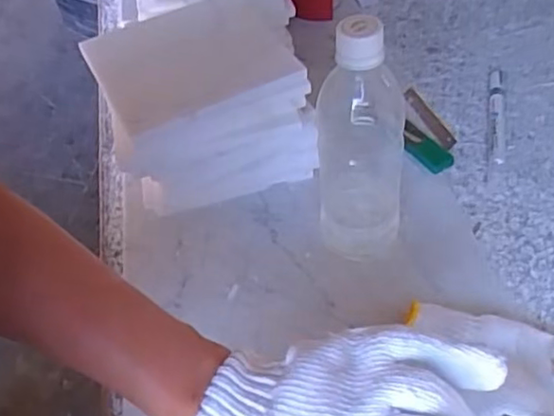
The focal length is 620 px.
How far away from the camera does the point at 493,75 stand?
0.664 metres

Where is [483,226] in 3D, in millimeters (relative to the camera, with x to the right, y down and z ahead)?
(183, 17, 548)

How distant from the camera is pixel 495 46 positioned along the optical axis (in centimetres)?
72.8

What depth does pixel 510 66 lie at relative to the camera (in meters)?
0.698

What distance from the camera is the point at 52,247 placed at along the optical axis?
318mm

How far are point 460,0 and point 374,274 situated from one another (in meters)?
0.464

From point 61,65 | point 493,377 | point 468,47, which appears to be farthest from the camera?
point 61,65

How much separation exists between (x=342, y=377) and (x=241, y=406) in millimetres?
50

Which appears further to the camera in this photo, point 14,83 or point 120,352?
point 14,83

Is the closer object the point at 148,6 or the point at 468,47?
the point at 148,6

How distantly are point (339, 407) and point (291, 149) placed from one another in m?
0.305

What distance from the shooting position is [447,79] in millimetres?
694

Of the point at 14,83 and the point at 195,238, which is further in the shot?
the point at 14,83

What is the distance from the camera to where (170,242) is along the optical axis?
1.802 ft

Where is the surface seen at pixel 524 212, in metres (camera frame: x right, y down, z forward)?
(0.223, 0.004, 0.558)

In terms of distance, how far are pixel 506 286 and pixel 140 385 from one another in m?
0.326

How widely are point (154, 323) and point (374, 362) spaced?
11.3 cm

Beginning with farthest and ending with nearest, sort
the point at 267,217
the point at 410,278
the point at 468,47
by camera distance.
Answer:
1. the point at 468,47
2. the point at 267,217
3. the point at 410,278

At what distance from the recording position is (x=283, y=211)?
567 millimetres

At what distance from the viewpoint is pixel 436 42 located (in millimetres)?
738

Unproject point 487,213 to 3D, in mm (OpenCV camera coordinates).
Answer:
(190, 5, 559)

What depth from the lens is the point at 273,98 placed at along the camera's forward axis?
497 mm

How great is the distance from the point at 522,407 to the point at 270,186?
28.7cm
